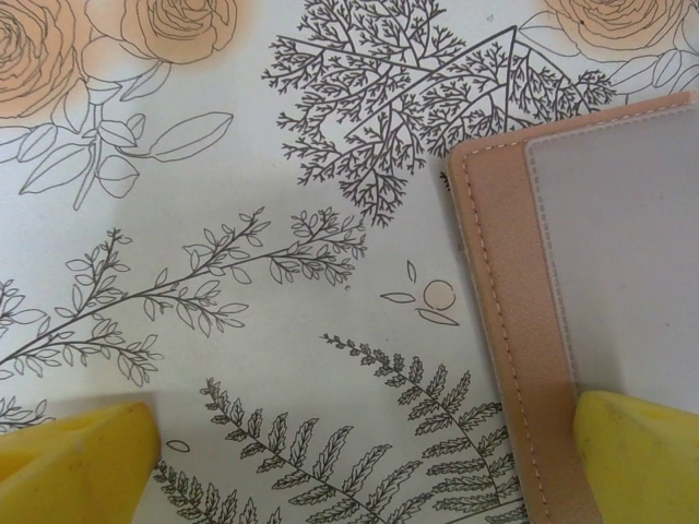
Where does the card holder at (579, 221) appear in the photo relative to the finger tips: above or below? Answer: Above.
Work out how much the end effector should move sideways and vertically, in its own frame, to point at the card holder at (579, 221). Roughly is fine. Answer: 5 centimetres to the right, 4 centimetres up.
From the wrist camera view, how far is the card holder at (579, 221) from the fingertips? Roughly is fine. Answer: 7 centimetres.
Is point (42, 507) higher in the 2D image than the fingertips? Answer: No.
